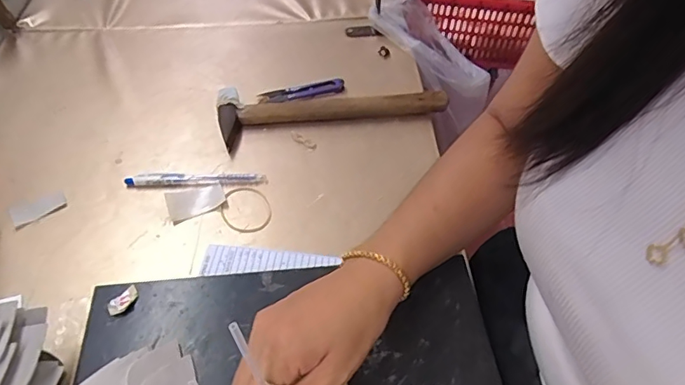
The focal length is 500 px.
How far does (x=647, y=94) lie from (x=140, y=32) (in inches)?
24.40

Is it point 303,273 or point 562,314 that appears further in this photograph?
point 303,273

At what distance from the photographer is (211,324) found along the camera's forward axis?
1.252ft

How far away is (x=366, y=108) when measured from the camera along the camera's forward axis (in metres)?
0.552

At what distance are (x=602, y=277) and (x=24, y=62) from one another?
0.660m

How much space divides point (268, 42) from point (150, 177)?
26.6 centimetres

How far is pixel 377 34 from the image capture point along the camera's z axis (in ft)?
2.163

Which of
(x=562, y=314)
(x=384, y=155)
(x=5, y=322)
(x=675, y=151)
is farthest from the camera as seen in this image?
(x=384, y=155)

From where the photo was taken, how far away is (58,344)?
1.306 feet

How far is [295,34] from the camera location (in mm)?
672

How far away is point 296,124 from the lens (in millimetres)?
546

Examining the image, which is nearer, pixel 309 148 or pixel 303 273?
pixel 303 273

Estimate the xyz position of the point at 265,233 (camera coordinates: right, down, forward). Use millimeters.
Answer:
(-71, 38, 461)

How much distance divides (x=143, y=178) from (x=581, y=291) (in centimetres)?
40.5

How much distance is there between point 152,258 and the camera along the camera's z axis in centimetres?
44.6

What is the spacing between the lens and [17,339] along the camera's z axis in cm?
32.5

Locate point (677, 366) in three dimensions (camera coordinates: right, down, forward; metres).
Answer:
(0.136, 0.071, 0.202)

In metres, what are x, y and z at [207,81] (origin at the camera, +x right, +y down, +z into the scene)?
(-0.162, -0.133, 0.599)

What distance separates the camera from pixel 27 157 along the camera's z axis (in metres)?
0.519

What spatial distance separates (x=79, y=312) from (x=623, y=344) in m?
0.389

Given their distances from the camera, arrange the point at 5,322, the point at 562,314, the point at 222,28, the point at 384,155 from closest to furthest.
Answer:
the point at 562,314 < the point at 5,322 < the point at 384,155 < the point at 222,28

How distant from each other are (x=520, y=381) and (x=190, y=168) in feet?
1.181

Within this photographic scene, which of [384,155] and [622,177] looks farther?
[384,155]
